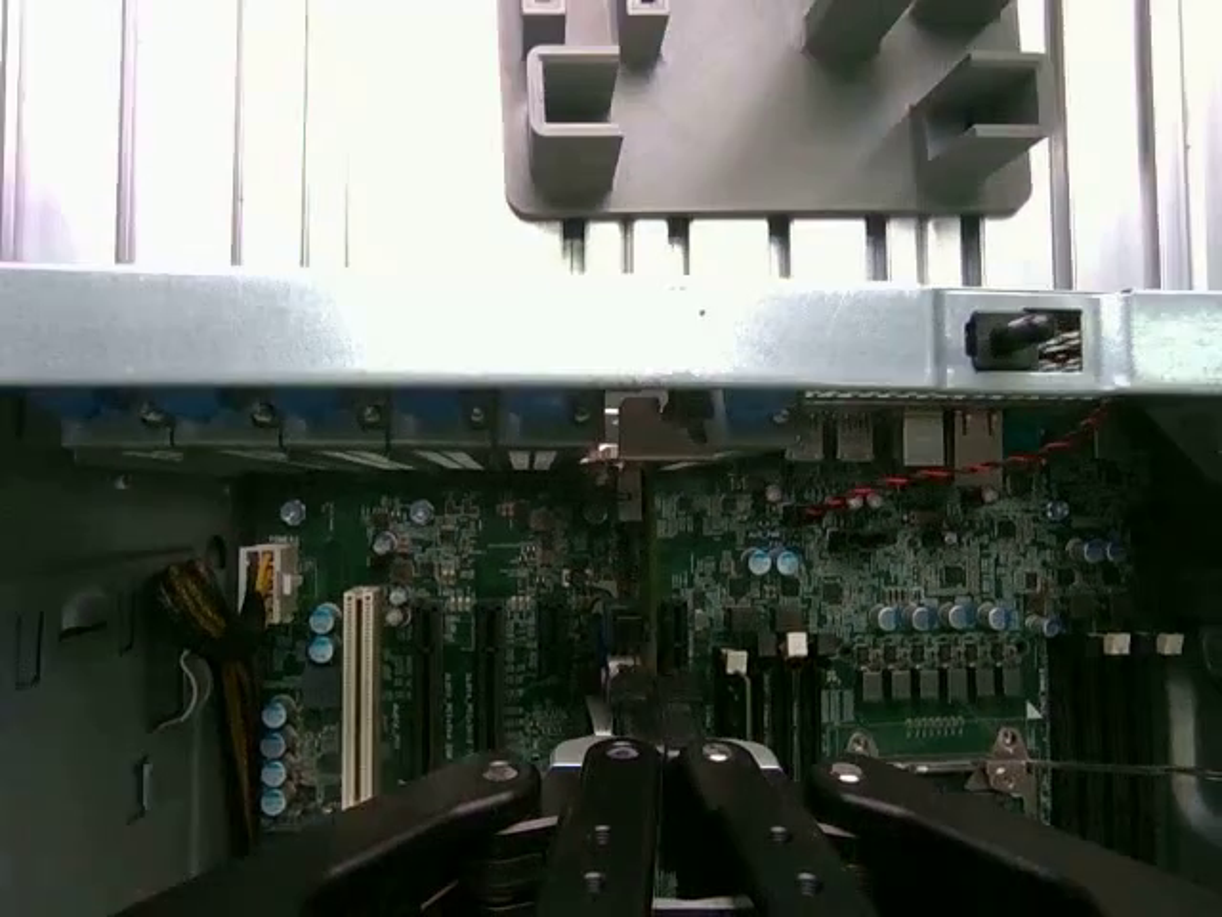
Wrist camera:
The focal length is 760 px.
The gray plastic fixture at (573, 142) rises 45 mm from the table.
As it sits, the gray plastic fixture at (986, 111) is 47 mm tall.
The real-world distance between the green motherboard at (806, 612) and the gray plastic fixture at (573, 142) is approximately 178 mm.
